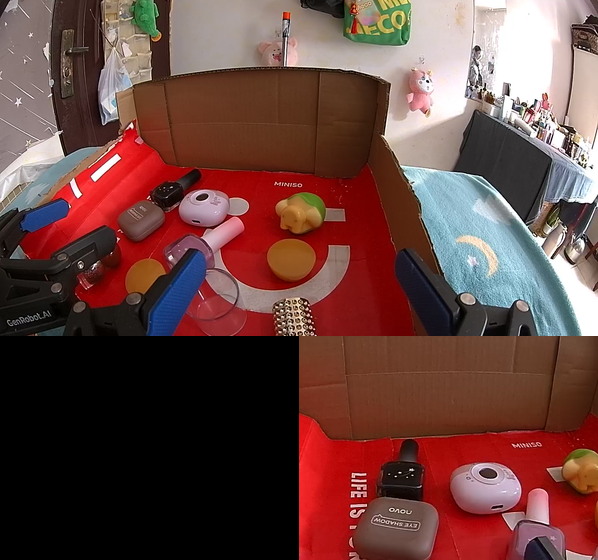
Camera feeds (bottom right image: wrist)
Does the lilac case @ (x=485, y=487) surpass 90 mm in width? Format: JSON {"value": false}
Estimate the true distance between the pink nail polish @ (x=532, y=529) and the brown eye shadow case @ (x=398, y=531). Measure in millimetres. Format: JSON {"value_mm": 83}
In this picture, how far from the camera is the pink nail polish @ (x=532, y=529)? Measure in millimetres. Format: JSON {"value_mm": 172}
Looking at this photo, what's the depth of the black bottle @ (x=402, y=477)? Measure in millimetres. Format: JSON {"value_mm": 220}
